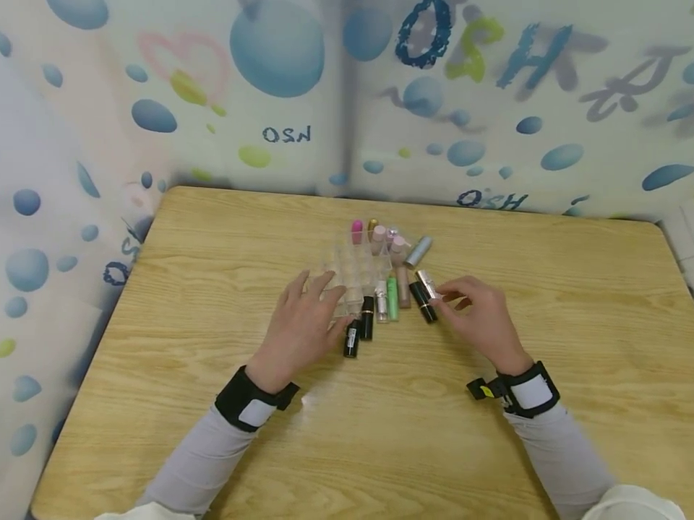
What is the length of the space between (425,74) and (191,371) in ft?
1.887

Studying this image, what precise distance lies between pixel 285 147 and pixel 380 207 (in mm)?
226

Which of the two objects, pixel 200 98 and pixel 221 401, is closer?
pixel 221 401

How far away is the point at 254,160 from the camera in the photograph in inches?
24.35

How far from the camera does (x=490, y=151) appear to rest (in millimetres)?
560

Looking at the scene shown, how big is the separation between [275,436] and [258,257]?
0.321m

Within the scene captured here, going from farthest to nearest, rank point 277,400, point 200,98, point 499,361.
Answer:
point 200,98 → point 499,361 → point 277,400

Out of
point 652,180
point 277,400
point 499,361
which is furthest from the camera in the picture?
point 652,180

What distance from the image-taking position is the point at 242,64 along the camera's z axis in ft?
1.482

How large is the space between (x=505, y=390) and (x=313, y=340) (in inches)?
10.12

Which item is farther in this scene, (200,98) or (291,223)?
(291,223)

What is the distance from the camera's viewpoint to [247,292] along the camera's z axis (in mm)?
585

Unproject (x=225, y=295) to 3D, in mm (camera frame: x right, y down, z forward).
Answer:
(-207, 67, 583)

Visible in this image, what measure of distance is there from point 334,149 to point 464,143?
21.2cm

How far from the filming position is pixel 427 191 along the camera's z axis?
2.197 ft

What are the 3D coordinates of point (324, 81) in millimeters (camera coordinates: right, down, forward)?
(-31, -277, 478)

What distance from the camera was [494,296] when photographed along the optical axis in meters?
0.469

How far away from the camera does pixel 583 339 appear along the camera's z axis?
57.5 cm

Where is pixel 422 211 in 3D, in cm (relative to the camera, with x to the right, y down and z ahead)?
(14.9, -10.6, 68.2)

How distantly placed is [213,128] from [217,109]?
4.6 cm

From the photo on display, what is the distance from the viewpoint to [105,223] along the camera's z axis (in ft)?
1.689

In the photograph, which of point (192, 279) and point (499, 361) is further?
point (192, 279)

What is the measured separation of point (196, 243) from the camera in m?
0.628
